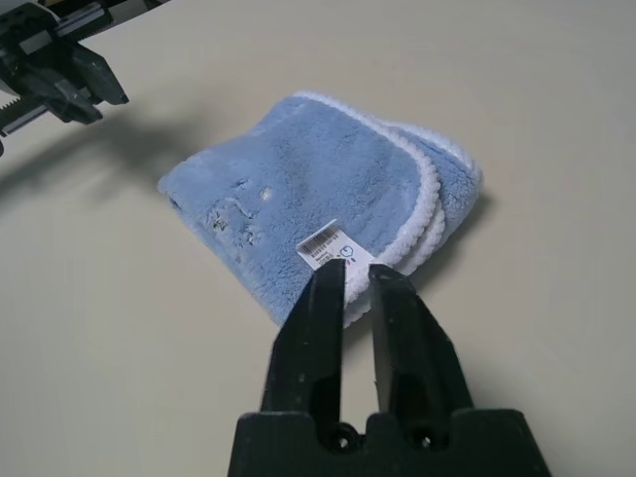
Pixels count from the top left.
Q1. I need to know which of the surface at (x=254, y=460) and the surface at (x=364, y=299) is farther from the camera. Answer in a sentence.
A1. The surface at (x=364, y=299) is more distant.

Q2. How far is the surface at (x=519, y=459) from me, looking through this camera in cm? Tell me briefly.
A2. 6.1cm.

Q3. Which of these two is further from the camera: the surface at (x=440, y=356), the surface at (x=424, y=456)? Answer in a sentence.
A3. That's the surface at (x=440, y=356).

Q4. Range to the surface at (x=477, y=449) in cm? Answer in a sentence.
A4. It's 6.2cm away.

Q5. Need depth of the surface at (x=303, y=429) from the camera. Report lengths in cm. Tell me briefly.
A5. Estimated at 6.5cm.

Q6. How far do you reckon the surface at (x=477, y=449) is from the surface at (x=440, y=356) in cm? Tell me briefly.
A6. Looks like 2.3cm.

